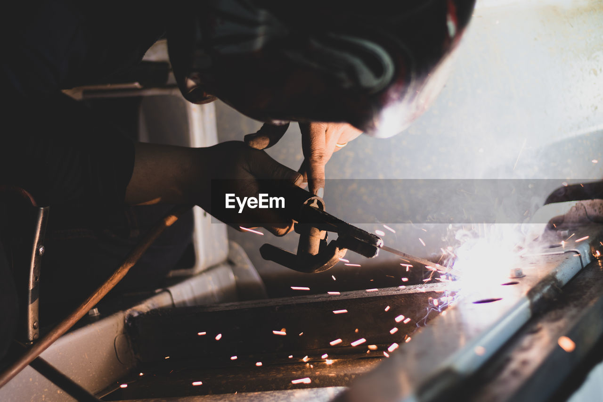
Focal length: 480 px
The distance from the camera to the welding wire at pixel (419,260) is 53 centimetres.
